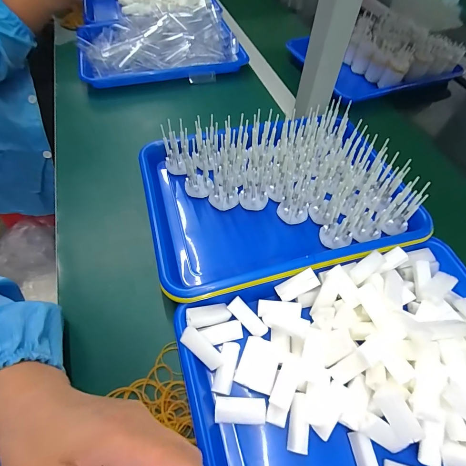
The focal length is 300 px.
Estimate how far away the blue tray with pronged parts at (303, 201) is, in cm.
39.4
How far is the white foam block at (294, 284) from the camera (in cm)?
32.6
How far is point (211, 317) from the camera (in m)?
0.302
